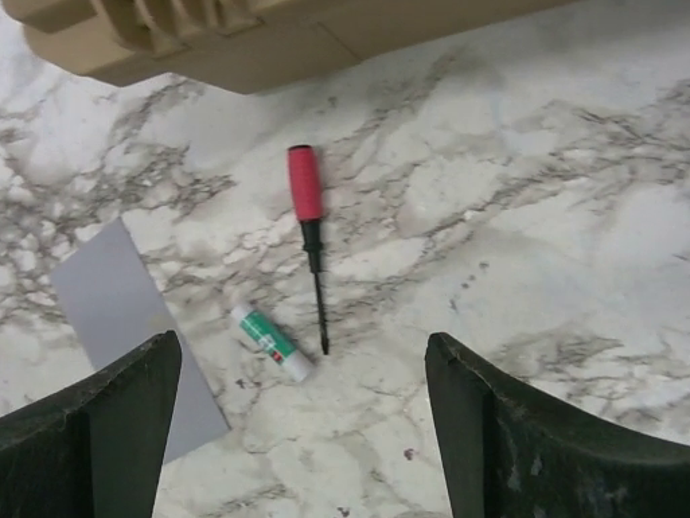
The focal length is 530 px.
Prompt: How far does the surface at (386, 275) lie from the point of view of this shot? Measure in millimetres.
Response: About 402 millimetres

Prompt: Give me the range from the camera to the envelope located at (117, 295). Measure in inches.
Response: About 19.2 inches

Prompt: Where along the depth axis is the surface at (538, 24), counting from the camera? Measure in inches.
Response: About 14.1 inches

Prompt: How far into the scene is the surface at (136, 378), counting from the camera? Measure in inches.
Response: About 4.5 inches

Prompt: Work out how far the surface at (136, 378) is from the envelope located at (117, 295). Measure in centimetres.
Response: About 41.1 centimetres

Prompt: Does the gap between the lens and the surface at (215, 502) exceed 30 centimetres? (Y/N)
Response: Y

